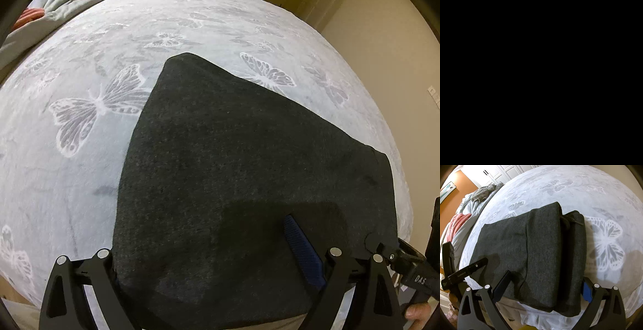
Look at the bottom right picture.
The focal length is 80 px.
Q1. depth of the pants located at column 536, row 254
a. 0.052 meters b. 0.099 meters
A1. b. 0.099 meters

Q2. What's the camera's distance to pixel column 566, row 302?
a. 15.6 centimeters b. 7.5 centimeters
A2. b. 7.5 centimeters

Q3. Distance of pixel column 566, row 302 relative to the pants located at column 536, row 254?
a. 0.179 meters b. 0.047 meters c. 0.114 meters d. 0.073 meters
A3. d. 0.073 meters

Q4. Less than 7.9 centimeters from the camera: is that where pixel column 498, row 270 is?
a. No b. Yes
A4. a. No

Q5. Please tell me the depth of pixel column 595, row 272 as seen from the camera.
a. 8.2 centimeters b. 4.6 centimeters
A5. a. 8.2 centimeters

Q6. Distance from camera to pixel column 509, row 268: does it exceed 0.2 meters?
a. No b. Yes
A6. a. No

